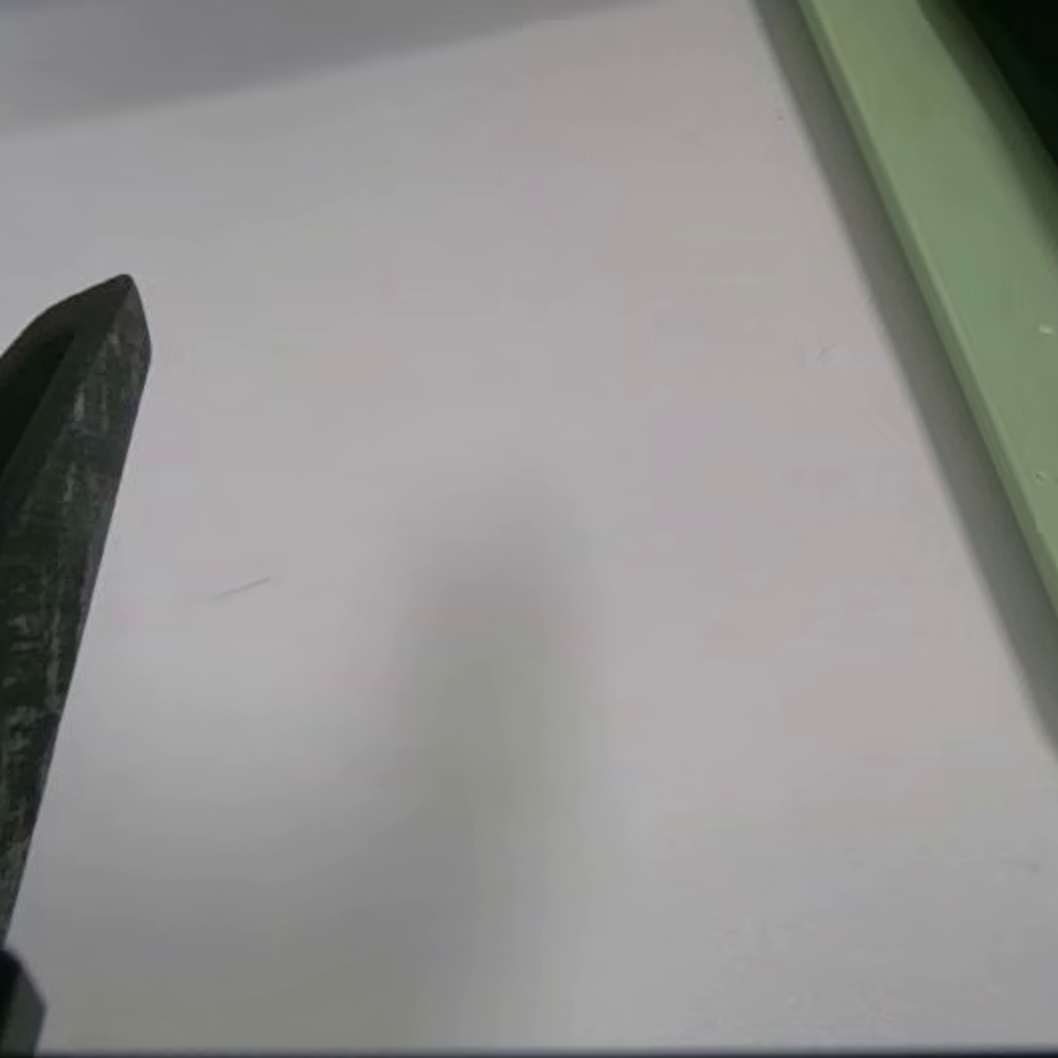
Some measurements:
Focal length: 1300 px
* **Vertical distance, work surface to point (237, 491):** 0.0 centimetres
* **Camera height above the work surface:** 23.9 centimetres
